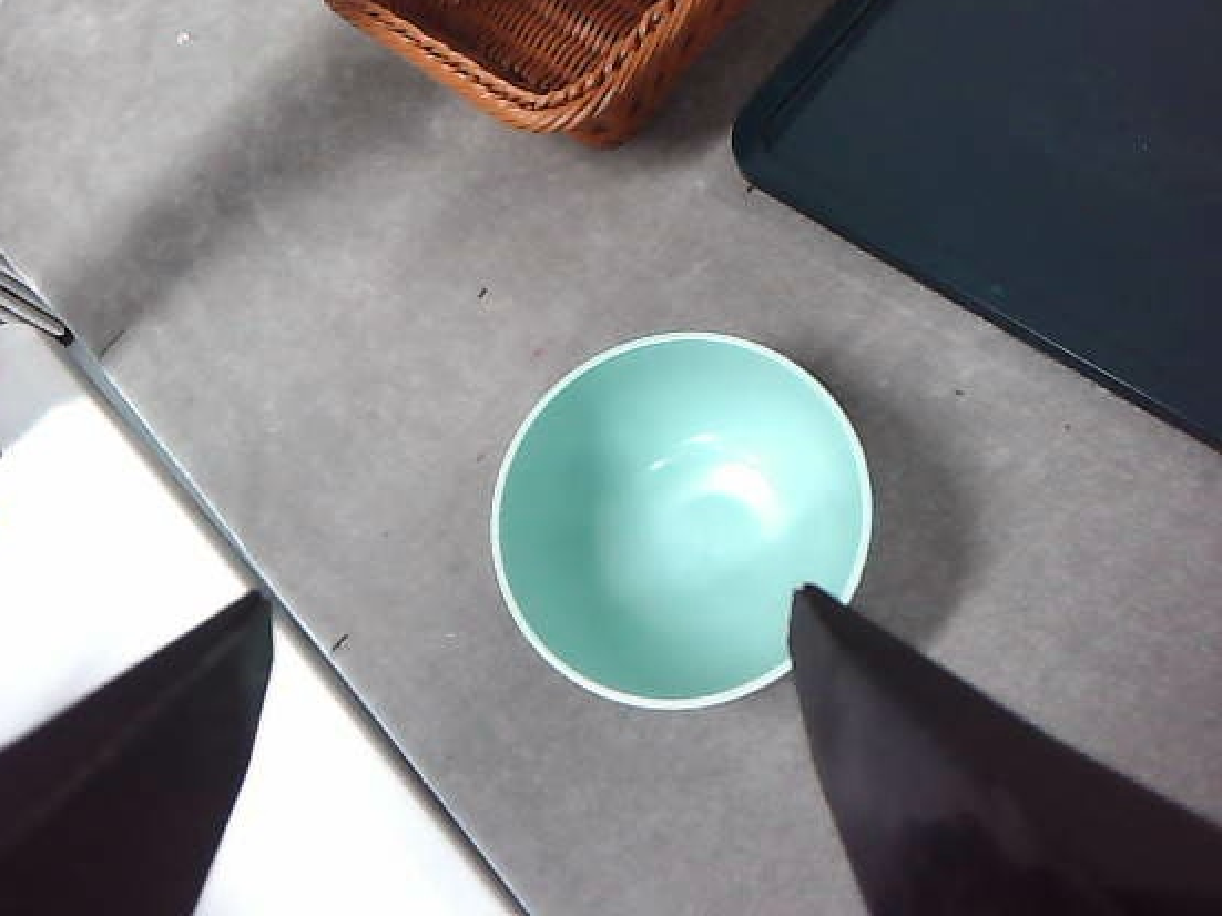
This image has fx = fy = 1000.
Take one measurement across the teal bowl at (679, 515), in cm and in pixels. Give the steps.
Physical size ≈ 11.8 cm
Opposite edges: (551, 663), (806, 373)
Size in pixels = √((806 - 551)² + (663 - 373)²) = 386 px
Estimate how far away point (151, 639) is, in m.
0.436
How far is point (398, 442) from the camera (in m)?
0.428
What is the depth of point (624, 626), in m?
0.340
